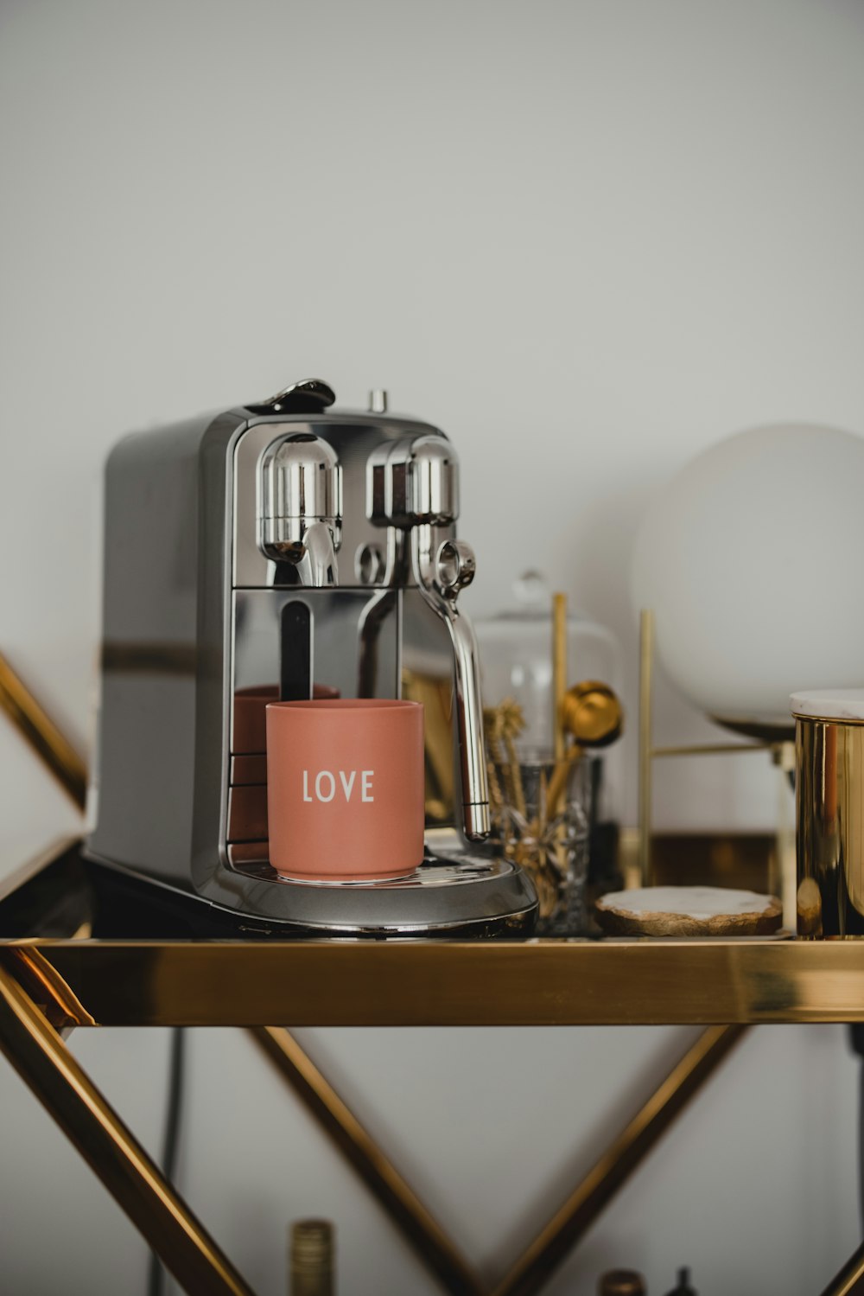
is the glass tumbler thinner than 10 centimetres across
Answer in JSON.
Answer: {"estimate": true}
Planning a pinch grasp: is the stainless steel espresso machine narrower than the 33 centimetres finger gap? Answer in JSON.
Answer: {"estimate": true}
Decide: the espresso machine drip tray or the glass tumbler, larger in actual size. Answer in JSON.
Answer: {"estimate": "espresso machine drip tray"}
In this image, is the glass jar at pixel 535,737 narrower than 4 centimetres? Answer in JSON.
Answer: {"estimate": false}
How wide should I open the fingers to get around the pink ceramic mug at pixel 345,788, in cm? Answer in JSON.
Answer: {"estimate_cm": 8.2}
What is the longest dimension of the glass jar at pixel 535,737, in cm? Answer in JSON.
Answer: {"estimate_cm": 23.3}
